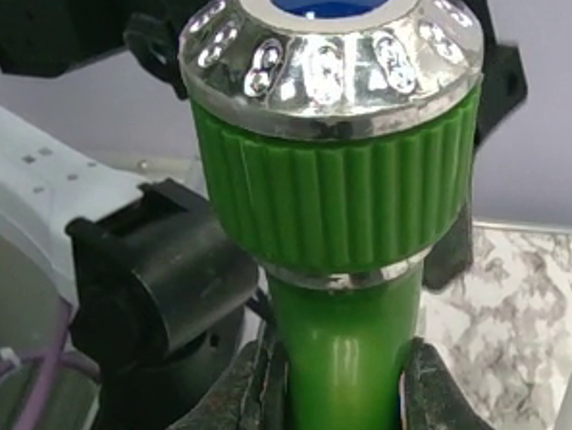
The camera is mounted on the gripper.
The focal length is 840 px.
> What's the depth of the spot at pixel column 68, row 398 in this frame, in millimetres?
513 millimetres.
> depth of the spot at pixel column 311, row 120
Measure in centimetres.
9.2 centimetres.
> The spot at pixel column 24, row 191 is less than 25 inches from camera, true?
Yes.
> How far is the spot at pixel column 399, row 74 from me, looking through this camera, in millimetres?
94 millimetres.
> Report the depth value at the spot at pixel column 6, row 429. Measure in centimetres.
49.0 centimetres.
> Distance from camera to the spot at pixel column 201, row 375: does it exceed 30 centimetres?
Yes.
